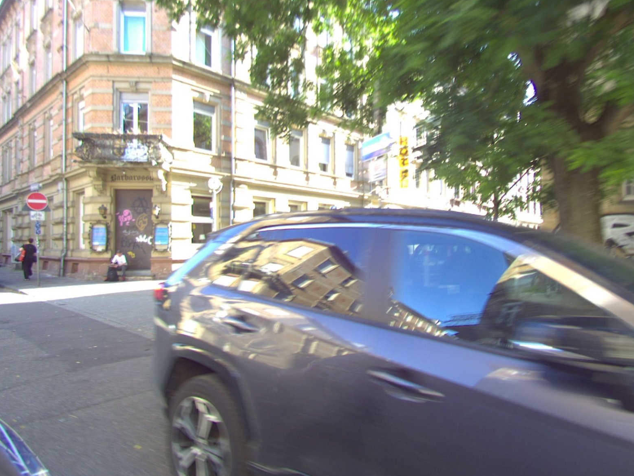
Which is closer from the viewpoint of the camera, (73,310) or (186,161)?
(73,310)

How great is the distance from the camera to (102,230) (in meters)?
15.8

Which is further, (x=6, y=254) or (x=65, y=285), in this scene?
(x=6, y=254)

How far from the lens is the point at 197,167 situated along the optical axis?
16.6 metres

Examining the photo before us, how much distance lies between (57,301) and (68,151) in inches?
377

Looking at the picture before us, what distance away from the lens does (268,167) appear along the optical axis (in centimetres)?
1939

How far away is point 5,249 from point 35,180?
31.4ft

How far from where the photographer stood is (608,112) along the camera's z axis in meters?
5.13

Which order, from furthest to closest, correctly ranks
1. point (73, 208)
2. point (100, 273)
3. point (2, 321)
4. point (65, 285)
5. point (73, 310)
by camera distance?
point (73, 208), point (100, 273), point (65, 285), point (73, 310), point (2, 321)

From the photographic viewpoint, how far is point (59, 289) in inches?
503

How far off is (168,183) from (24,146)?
12124 mm

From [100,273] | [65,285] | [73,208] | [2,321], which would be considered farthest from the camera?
[73,208]

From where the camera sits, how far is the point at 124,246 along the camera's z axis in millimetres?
16209

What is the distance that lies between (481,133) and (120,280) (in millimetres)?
14341

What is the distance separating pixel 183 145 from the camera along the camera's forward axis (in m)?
16.2

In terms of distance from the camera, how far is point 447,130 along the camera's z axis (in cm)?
382

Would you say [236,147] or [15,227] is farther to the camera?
[15,227]

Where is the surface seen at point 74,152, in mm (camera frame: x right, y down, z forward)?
(-8655, -2969, 14839)

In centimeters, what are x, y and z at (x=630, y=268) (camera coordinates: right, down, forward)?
(176, 16, 223)

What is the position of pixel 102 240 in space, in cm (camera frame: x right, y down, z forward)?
(-814, 9, 1576)

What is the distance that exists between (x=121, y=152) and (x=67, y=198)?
4928mm

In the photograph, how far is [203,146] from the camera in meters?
17.4

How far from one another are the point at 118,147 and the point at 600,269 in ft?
51.8
